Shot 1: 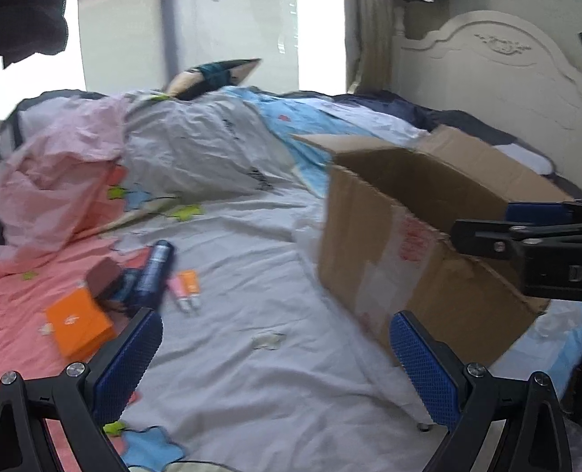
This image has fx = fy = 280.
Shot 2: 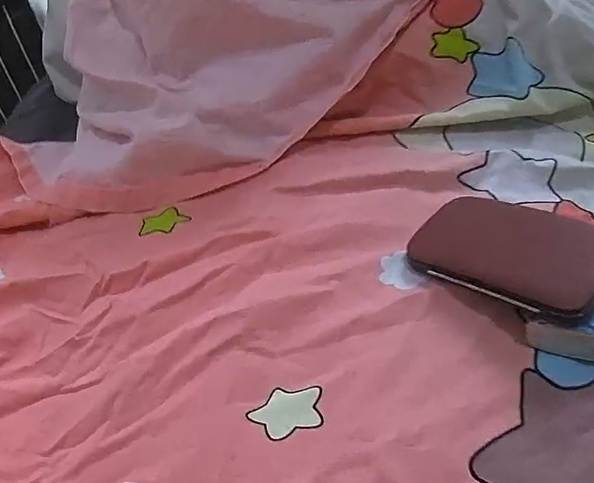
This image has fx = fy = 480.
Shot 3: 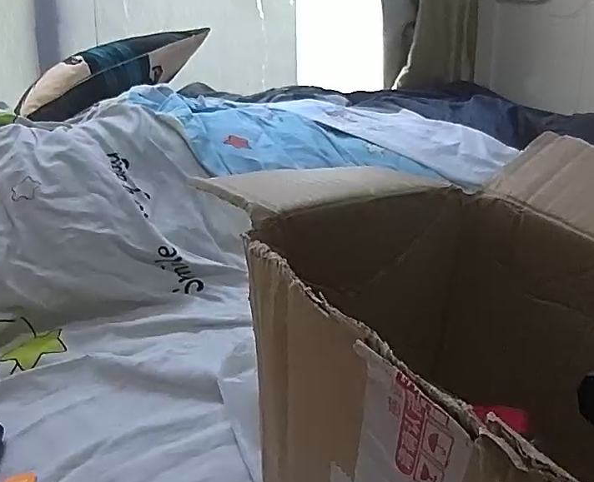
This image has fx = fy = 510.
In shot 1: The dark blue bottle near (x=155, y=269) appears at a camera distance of 334 mm.
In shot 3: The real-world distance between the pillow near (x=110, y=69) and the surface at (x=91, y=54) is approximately 47 mm.
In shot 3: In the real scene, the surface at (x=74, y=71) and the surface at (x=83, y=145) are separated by 351 mm, point to point.
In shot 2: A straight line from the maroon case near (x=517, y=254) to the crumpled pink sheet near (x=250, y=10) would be 229 mm long.
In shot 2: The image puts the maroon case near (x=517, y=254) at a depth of 211 mm.
